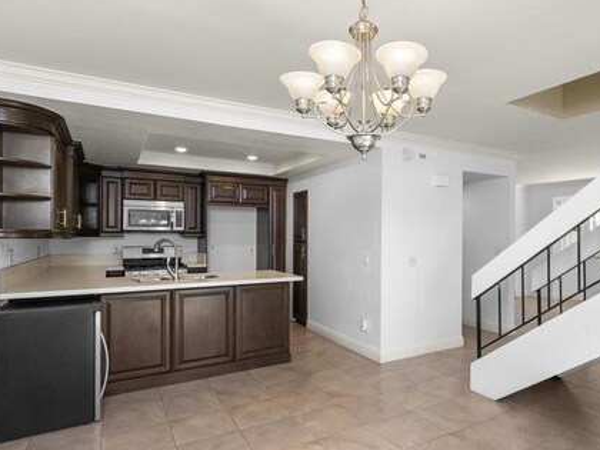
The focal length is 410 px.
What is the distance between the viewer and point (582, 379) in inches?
137

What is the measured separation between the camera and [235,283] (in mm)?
4046

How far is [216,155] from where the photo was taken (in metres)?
6.02

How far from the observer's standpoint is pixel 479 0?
1.86m

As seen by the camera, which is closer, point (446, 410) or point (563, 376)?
point (446, 410)

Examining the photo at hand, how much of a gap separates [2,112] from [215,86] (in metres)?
1.41

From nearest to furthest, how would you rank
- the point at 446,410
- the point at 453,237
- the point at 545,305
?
the point at 446,410 < the point at 453,237 < the point at 545,305

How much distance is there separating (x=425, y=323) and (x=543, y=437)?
6.55ft

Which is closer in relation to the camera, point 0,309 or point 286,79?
point 286,79

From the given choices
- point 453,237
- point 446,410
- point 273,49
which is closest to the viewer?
point 273,49

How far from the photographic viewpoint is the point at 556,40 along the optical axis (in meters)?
2.19

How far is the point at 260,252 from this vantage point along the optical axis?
672cm

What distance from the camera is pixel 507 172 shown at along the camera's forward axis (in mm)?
5181

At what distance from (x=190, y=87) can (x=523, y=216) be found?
744 cm

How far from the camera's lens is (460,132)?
4183mm

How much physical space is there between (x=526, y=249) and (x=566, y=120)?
6.18 feet

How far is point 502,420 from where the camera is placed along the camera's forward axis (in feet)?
9.11

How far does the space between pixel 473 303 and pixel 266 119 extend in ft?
13.2

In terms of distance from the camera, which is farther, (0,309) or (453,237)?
(453,237)

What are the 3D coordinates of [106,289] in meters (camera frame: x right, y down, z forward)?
(-1.50, 0.51, 3.52)

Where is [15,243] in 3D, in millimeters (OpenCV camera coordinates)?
(-2531, 172, 4142)

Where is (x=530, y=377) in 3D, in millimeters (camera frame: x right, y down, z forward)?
(1704, 1129, 2819)

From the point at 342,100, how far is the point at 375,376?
2.82m
